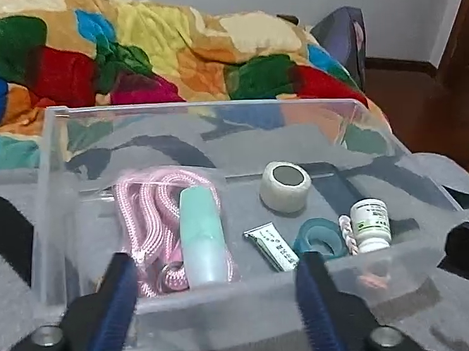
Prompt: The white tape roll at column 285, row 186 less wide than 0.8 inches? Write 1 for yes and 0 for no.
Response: 0

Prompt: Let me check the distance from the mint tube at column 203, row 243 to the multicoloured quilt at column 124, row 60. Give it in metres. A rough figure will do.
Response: They're about 0.63 metres apart.

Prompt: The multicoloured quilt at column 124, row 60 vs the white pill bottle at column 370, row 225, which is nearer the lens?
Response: That's the white pill bottle.

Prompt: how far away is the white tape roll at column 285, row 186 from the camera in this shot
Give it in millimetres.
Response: Maybe 292 millimetres.

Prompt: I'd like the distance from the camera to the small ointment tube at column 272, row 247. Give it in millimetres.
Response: I'd estimate 263 millimetres.

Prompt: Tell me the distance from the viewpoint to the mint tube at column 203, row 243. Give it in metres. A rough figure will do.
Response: It's about 0.22 metres away.

